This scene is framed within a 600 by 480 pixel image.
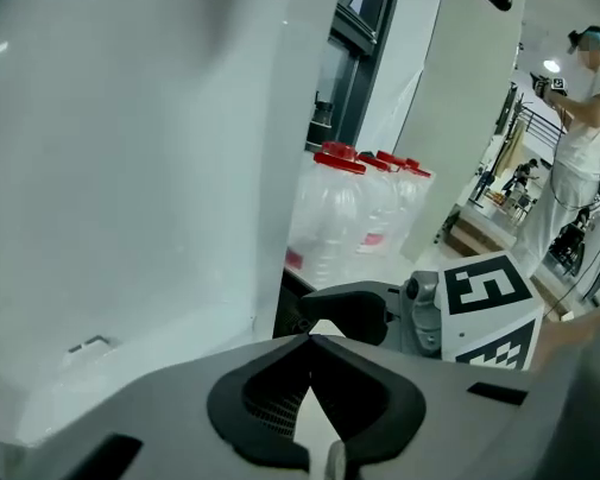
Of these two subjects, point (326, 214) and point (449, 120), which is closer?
point (326, 214)

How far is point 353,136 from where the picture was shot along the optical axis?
0.983 m

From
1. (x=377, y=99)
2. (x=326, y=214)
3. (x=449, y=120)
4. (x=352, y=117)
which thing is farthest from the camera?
(x=352, y=117)

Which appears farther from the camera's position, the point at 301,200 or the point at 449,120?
the point at 449,120

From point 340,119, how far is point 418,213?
737 millimetres

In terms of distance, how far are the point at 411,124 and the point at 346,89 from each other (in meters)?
0.457

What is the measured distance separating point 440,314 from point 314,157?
334mm

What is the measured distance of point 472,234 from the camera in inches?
50.30

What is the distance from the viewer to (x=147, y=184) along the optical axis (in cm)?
6.4

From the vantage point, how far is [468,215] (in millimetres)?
1399

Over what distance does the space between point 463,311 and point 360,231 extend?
0.414 metres

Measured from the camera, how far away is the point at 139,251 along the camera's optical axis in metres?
0.089

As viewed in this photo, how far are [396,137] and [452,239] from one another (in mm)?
1027

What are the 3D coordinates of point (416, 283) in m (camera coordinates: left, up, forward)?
(-0.096, -0.036, 0.130)

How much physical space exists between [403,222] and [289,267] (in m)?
0.628

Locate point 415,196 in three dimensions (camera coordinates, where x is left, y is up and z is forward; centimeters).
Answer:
(-52.4, 20.2, 71.9)

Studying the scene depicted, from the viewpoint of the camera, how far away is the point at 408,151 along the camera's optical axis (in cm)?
79.5

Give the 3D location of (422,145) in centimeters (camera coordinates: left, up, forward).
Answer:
(-60.8, 48.0, 73.1)

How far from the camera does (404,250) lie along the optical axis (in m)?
0.968

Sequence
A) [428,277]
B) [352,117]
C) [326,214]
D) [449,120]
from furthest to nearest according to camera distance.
[352,117], [449,120], [326,214], [428,277]

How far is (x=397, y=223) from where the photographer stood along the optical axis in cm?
71.6

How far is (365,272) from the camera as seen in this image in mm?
803

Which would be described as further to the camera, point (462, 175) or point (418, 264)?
point (418, 264)
